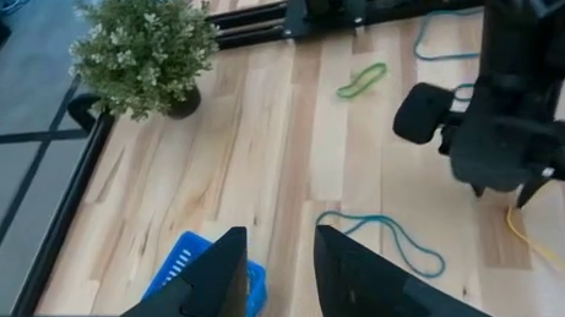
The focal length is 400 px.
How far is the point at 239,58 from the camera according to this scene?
0.67m

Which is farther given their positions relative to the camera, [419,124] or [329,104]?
[329,104]

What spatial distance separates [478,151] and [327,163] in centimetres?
21.3

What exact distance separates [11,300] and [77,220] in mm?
1411

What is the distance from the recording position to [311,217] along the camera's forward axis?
1.535ft

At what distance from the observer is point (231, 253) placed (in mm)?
84

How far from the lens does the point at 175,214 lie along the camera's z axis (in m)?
0.53

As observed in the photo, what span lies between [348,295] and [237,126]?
1.692 feet

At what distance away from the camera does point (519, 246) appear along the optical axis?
1.279 feet

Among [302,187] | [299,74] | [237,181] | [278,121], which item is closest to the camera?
[302,187]

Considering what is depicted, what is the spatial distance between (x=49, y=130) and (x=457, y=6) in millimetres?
2213

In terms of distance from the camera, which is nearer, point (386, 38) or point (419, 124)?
point (419, 124)

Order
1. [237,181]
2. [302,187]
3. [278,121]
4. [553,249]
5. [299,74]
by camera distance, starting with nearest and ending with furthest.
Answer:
1. [553,249]
2. [302,187]
3. [237,181]
4. [278,121]
5. [299,74]

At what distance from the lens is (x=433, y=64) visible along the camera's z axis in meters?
0.54

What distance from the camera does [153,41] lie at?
1.565 ft

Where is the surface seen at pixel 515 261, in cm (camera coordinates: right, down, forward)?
(21.6, 9.6, 38.3)

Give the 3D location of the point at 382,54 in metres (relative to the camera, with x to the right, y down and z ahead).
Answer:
(0.139, -0.146, 0.577)

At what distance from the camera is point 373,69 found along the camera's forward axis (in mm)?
566

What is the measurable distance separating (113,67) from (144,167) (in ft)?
0.55

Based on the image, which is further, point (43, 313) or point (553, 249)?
point (43, 313)

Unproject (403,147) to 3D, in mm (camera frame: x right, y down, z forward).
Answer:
(142, -13, 485)

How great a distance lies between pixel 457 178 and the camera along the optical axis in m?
0.34

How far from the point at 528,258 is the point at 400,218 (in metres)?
0.12
